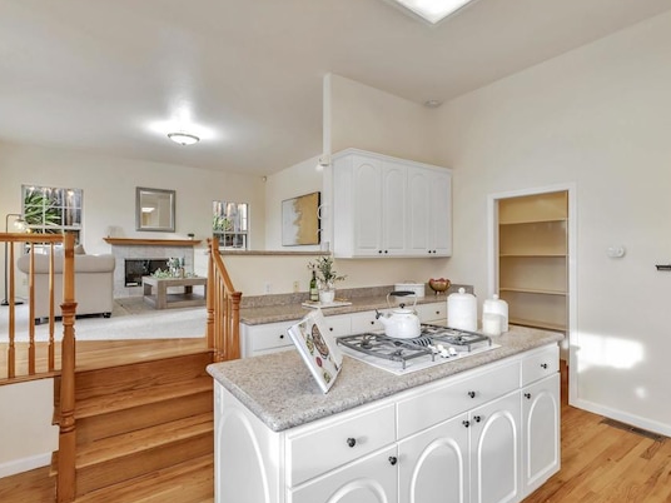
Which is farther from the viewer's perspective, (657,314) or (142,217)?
(142,217)

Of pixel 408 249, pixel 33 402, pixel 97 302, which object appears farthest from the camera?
pixel 97 302

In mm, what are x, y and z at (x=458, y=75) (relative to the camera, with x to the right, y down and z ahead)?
(1265, -1804, 3788)

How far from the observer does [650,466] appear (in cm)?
239

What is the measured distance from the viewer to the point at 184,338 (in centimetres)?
364

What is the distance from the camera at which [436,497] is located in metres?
1.48

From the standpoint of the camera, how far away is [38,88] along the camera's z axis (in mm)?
4067

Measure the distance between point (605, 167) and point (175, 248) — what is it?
24.2ft

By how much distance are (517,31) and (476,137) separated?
3.96ft

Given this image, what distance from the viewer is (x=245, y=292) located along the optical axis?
3313 mm

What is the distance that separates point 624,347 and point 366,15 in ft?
11.1

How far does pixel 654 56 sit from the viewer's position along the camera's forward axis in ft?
9.42

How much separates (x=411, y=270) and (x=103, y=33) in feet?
12.5

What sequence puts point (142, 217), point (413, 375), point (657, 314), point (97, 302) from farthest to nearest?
point (142, 217)
point (97, 302)
point (657, 314)
point (413, 375)

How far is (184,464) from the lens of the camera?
2431 millimetres

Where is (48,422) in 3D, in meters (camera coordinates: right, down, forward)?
(-1.91, 1.13, 2.40)

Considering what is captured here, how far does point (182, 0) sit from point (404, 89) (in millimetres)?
2347

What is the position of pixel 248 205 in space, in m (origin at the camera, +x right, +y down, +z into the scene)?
(-2.10, -1.10, 8.83)

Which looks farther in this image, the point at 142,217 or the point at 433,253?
the point at 142,217

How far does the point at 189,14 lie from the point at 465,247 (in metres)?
3.47

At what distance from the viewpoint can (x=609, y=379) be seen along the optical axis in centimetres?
311

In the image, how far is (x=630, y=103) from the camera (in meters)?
3.00

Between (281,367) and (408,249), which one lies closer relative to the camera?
(281,367)
